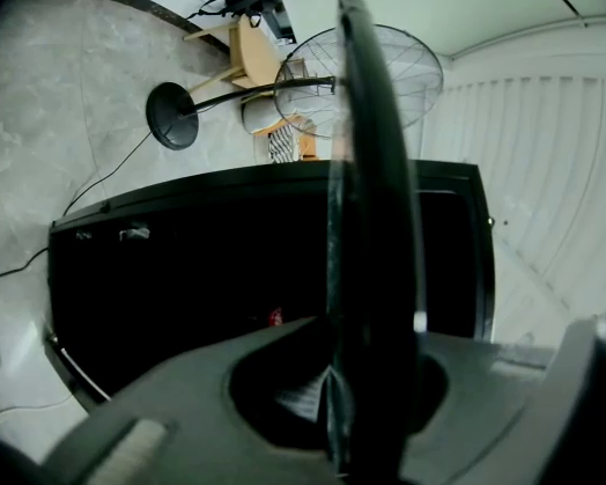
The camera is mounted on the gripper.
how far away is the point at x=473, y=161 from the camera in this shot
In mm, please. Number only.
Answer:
1697
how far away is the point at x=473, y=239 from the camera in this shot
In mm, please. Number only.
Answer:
134
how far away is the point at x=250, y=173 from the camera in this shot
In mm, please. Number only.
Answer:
163
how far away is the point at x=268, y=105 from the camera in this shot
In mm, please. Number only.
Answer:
1519
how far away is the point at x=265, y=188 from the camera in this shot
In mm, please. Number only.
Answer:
159
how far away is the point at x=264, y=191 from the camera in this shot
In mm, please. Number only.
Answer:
159
